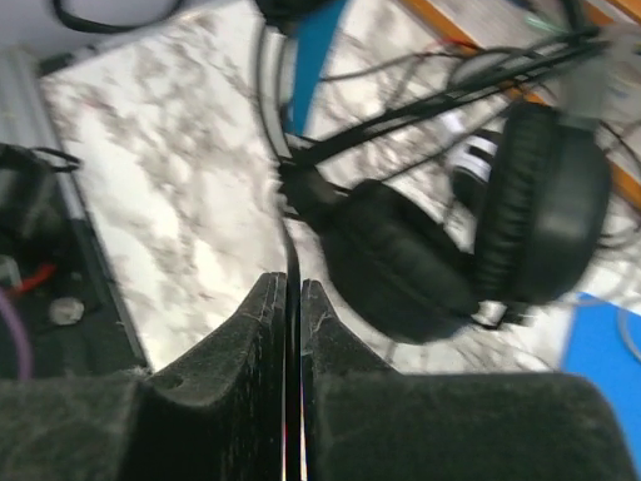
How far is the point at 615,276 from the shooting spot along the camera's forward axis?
519 mm

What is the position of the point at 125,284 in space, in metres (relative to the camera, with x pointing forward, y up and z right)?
(0.518, -0.047, -0.206)

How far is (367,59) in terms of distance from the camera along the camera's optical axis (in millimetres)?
627

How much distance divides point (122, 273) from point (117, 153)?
0.153 m

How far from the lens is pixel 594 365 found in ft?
1.568

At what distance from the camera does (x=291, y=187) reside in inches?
11.09

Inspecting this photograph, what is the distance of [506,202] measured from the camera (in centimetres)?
22.9

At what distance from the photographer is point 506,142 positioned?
0.235 metres

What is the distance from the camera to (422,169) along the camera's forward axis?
0.567 m

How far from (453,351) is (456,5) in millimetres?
466

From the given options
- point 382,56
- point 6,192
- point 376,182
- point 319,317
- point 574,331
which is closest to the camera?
point 319,317

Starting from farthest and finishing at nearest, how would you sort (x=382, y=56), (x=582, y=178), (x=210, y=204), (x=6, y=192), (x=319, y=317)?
(x=382, y=56) > (x=210, y=204) > (x=6, y=192) > (x=582, y=178) > (x=319, y=317)

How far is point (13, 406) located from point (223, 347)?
2.34 inches

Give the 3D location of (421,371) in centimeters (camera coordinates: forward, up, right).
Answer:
(48.5, -12.8, 9.9)

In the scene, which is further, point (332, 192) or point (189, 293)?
point (189, 293)

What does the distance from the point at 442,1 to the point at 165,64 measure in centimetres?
38.3

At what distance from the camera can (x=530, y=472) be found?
0.096 ft

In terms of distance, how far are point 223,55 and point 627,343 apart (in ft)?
1.865

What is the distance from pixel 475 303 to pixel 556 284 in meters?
0.039

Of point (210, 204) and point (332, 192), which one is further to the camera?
point (210, 204)

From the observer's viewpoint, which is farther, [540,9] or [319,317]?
[540,9]

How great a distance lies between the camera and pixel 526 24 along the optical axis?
0.621 m

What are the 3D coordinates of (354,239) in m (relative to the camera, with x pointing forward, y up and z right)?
(0.253, 0.000, 0.018)
